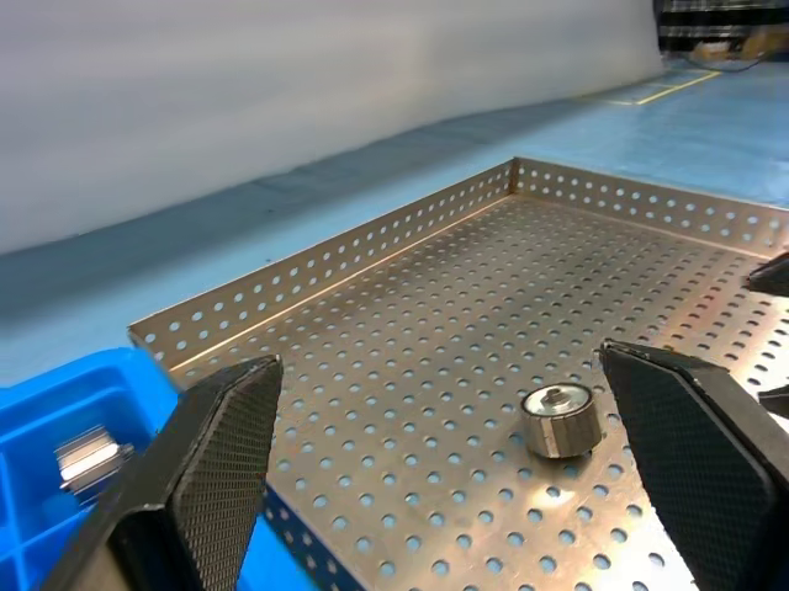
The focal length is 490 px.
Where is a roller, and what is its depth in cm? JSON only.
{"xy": [560, 419], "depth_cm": 22.4}
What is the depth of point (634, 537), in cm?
20.2
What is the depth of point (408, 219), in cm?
41.7
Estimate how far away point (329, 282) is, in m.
0.380
